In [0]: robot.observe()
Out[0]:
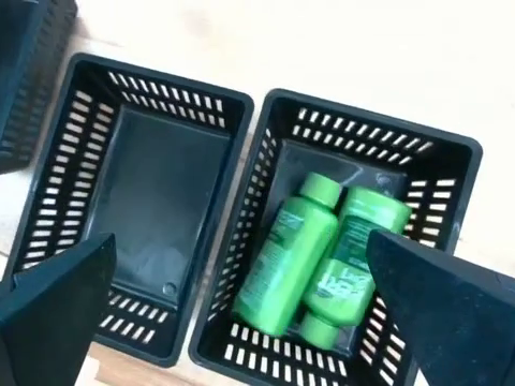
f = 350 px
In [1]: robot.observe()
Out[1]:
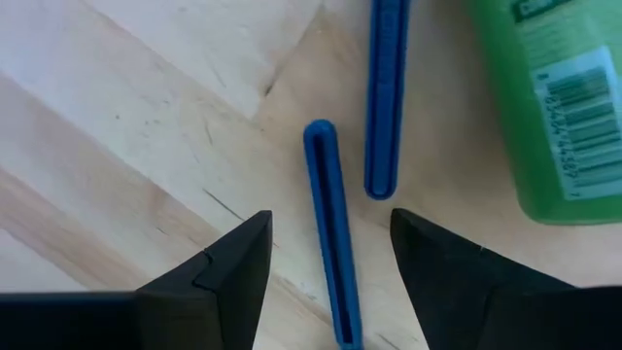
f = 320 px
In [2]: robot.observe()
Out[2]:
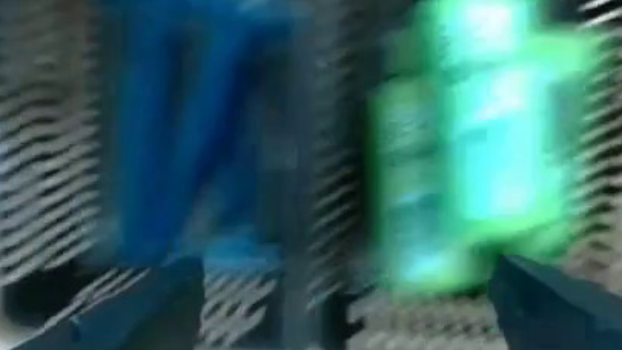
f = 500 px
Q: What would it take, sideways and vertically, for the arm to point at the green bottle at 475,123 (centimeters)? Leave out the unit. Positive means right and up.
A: (4.5, 2.0)
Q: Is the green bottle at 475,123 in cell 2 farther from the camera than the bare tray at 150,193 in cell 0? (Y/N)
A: N
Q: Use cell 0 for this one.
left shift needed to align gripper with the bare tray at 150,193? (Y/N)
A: Y
